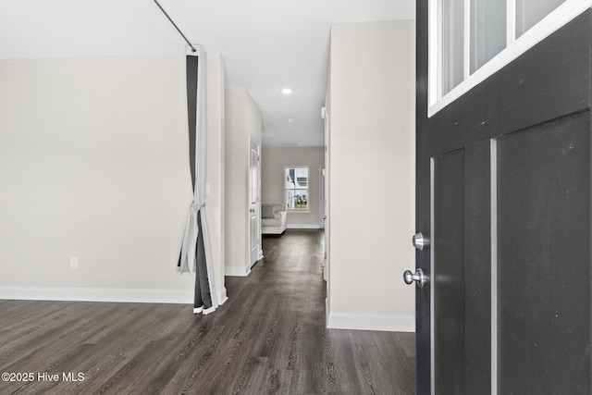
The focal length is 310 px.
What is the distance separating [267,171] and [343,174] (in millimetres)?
7431

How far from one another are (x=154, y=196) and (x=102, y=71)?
1.41 metres

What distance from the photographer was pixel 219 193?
10.4 feet

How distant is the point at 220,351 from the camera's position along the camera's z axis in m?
2.19

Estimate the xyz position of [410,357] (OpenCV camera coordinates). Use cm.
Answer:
(78, 110, 213)

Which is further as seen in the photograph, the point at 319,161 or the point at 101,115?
the point at 319,161

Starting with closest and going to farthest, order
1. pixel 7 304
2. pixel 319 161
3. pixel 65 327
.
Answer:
pixel 65 327 < pixel 7 304 < pixel 319 161

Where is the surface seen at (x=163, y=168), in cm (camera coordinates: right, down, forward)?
(-138, -30, 322)

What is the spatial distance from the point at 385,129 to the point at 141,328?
261cm

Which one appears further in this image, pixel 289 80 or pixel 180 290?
pixel 289 80

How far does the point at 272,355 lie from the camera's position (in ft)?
7.00

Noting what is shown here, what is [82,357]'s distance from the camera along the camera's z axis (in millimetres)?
2115

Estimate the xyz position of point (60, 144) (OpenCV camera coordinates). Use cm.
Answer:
(-248, -56, 328)

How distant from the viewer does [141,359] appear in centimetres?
209

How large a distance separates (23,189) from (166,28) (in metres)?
2.32

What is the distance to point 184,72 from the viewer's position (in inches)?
126

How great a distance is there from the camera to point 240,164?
4.29 metres

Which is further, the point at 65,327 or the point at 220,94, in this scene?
the point at 220,94

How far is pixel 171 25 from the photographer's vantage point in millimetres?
2691

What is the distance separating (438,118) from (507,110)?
1.03ft

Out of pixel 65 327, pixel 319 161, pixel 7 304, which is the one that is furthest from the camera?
pixel 319 161

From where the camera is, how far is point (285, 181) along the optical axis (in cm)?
985

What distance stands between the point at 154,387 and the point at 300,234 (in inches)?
265
